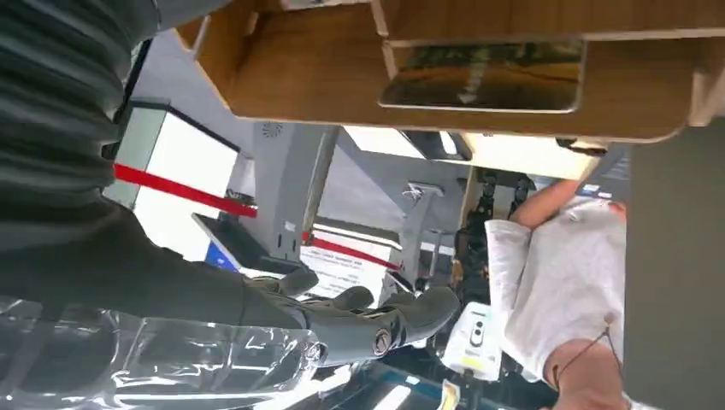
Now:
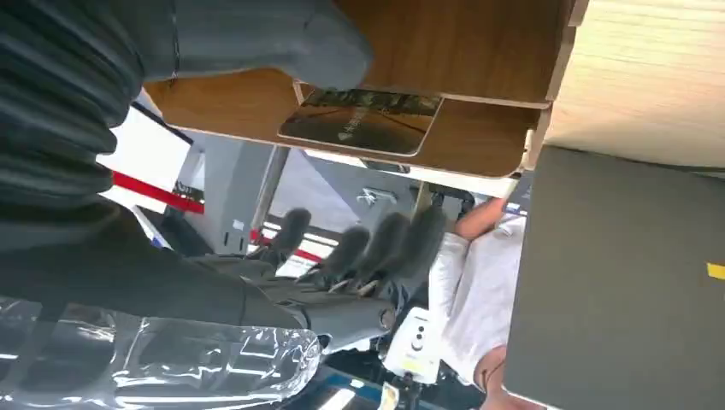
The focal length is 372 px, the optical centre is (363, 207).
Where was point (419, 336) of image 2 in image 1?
[477, 332]
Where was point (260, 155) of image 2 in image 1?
[307, 156]
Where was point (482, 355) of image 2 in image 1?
[552, 350]
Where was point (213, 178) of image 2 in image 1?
[262, 183]
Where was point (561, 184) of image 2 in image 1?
[661, 155]
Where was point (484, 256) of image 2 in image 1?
[549, 244]
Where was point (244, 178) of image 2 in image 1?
[293, 180]
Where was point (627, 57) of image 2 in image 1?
out of view
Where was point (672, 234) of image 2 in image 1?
out of view
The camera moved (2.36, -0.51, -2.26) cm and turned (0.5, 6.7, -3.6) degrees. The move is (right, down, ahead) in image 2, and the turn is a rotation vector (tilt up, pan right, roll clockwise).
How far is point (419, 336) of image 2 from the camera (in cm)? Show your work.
In image 1: (477, 332)
Lens distortion: small
Without the rotation = (477, 332) rotated by (-0.5, -6.7, 3.6) degrees = (423, 338)
Disparity in x = 423 − 419 = 4 px, too small to triangulate
Depth ≈ 201.8 cm
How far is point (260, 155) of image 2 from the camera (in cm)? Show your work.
In image 1: (307, 156)
Lens distortion: small
Without the rotation = (307, 156) rotated by (-0.5, -6.7, 3.6) degrees = (265, 153)
Disparity in x = 265 − 260 = 5 px, too small to triangulate
Depth ≈ 148.4 cm
